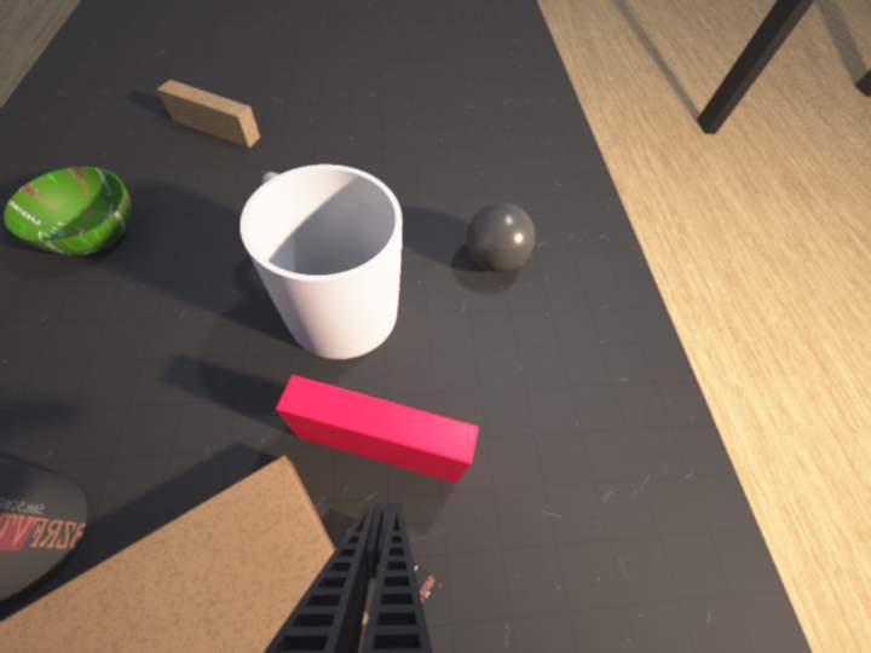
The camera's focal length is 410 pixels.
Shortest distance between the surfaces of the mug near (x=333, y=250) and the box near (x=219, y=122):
13.9 centimeters
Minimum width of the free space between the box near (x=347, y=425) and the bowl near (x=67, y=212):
21.0 centimeters
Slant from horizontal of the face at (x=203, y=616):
0 degrees
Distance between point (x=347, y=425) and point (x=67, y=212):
32.7 centimeters
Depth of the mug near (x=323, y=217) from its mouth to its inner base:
9.7 centimeters
